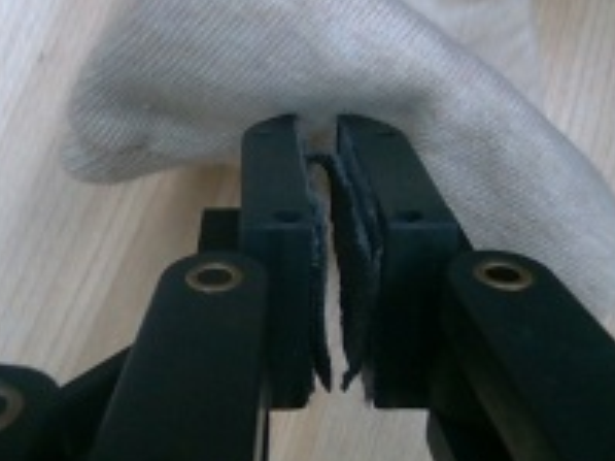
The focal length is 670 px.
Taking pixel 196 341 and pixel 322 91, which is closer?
pixel 196 341

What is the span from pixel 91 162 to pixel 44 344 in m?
0.042

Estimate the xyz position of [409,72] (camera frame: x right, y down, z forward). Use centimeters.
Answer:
(1.4, -2.2, 9.3)

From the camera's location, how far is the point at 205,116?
10.3 centimetres

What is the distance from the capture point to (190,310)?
7.0cm

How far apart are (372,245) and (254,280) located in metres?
0.017

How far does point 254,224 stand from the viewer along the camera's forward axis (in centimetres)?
8.0

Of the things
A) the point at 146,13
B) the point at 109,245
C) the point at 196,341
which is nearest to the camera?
the point at 196,341

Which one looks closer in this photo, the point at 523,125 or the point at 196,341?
the point at 196,341

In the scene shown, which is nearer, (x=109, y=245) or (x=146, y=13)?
(x=146, y=13)

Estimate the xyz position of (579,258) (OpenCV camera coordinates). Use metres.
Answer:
(0.037, 0.004, 0.093)

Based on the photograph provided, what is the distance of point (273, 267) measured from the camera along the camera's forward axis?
0.080 metres

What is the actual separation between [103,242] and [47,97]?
3.2cm

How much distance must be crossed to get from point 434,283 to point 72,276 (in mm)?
81

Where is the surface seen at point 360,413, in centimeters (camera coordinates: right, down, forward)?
(1.0, 3.7, 13.9)

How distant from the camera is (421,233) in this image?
0.257 ft

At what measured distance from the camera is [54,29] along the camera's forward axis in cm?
13.6

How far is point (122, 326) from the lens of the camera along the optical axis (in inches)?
5.27

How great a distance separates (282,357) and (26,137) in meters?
0.082

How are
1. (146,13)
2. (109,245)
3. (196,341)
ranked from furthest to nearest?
1. (109,245)
2. (146,13)
3. (196,341)

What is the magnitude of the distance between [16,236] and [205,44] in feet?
0.215

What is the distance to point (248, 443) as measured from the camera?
0.055 m

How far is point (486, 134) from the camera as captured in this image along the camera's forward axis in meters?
0.094
